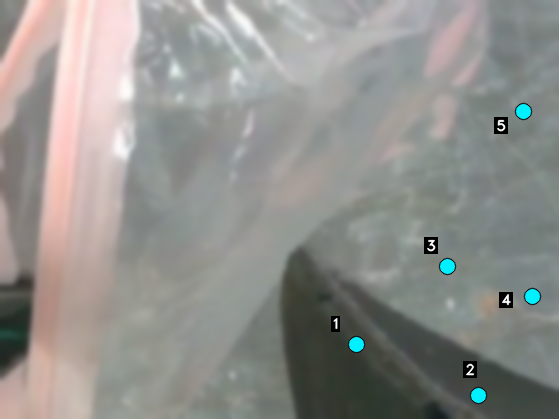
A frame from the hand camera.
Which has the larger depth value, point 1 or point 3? point 3
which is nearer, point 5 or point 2 point 2
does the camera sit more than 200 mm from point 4 yes
